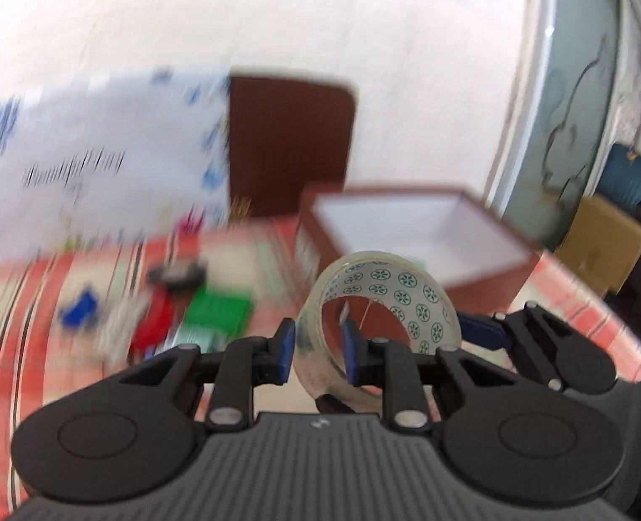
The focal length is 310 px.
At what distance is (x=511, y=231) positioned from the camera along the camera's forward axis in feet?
1.21

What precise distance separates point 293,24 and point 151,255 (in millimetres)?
374

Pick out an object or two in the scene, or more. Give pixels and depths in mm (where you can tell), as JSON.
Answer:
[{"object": "cardboard box", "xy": [598, 244]}, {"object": "floral cover", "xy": [108, 160], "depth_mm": 325}, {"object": "blue tape roll", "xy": [80, 311], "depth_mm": 245}, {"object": "black tape roll", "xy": [177, 272], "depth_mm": 324}, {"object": "clear tape roll", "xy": [382, 298]}, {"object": "checked tablecloth", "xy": [40, 319]}]

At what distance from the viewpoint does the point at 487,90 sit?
1.809 ft

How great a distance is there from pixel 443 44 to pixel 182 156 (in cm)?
49.6

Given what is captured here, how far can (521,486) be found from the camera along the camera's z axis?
35 mm

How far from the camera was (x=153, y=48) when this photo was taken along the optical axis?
28.9 cm

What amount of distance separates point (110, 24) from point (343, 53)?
340mm

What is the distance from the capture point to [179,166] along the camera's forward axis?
0.38 meters

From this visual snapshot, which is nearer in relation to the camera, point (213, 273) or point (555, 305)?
point (213, 273)

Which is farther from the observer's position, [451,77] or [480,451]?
[451,77]

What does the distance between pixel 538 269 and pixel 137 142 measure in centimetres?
68.0

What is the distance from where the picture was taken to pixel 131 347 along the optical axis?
23.8 cm

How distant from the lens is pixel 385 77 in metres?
0.45

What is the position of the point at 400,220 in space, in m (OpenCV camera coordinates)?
(0.113, -0.056, 0.432)

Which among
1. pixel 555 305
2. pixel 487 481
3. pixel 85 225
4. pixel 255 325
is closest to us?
pixel 487 481

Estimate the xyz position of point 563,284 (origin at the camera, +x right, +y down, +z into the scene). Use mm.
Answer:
(450, 46, 451)

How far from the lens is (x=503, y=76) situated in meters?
0.55
